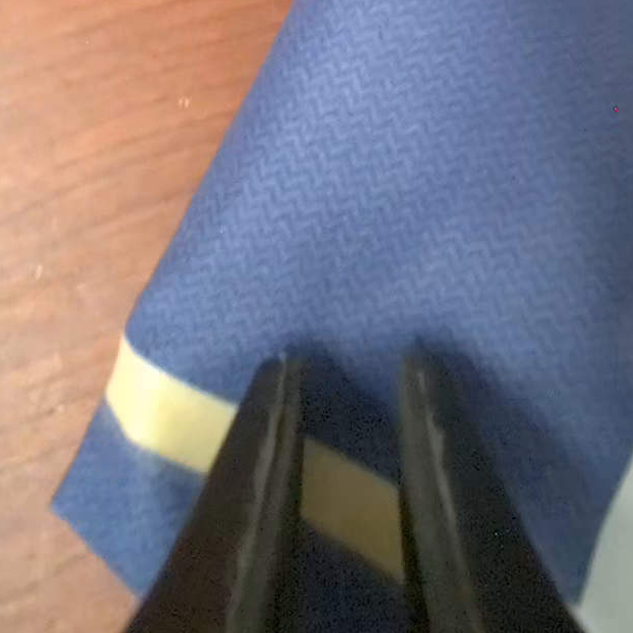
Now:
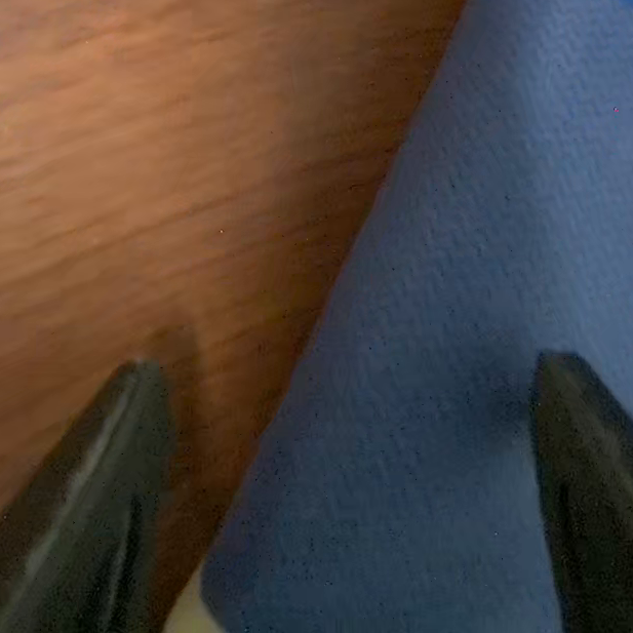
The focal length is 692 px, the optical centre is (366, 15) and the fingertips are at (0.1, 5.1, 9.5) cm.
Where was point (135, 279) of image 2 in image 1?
[140, 50]
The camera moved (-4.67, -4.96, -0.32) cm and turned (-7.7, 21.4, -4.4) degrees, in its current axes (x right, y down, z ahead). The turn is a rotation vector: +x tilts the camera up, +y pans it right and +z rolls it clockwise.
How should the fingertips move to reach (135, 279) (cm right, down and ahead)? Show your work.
Same point in image 1: (140, 50)
Lens distortion: small
With the camera's turn undone = (140, 50) rotated by (7.7, -21.4, 4.4) degrees = (-205, -80)
Shift in y = -80 - 279 = -359 px
Pixels from centre = -80 - 15 = -95 px
Depth = (focal length * move down - pixels from centre * move ahead) / shift = (692 * (-4.96) - (-95) * (-0.32)) / (-359) = (-3432.32 - 30.4) / (-359) = -3462.72 / (-359) = 9.6 cm
Right of the camera ~ -3.2 cm
Down from the camera ~ 3.4 cm
From the fingertips = (right, down, depth) - fingertips = (-3.2, 3.4, 9.6) - (0.1, 5.1, 9.5) = (-3.3, -1.7, 0.1) cm
Would closing now pinch that exact spot? maybe
